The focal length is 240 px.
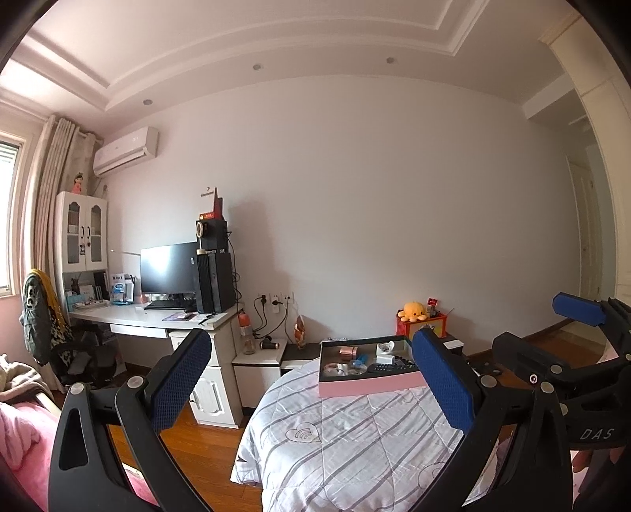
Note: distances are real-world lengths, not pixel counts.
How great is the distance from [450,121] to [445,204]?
82.7 centimetres

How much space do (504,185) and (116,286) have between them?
12.128ft

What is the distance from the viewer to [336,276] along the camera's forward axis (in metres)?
1.69

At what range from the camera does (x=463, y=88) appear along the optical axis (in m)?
1.61

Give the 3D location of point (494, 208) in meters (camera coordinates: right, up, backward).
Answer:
(1.607, 0.436, -1.630)

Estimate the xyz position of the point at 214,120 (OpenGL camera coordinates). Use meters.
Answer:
(-0.812, 1.191, -1.725)

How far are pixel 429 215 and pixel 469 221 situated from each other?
1.299 feet

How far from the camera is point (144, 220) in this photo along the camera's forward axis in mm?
1758

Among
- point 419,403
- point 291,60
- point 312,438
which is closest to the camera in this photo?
point 312,438

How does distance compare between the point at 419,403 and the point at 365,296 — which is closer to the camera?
the point at 419,403

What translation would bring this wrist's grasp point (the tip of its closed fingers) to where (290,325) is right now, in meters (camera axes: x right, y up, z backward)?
(-0.138, -0.443, -1.558)

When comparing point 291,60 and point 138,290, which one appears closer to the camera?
point 291,60

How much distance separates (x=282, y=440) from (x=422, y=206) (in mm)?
1745

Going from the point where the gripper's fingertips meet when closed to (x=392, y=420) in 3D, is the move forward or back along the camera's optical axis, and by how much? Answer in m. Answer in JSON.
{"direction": "forward", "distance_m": 0.264}

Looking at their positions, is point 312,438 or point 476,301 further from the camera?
point 476,301

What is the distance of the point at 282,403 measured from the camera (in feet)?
1.62

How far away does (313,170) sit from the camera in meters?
1.69

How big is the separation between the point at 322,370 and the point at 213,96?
2289 mm

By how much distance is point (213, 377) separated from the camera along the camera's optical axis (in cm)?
117.4

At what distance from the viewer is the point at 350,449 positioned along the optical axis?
12.74 inches

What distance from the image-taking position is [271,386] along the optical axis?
587 millimetres

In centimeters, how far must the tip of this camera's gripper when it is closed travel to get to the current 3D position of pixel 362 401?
47.4

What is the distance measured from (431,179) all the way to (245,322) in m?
1.70

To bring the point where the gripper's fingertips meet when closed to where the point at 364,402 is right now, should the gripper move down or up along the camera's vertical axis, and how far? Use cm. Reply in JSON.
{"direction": "down", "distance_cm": 29.4}

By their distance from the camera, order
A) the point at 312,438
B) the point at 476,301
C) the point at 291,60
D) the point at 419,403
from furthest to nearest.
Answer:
the point at 476,301 > the point at 291,60 > the point at 419,403 > the point at 312,438

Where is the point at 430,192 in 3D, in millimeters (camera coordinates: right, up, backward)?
(936, 512, -1660)

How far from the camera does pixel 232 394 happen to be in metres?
1.25
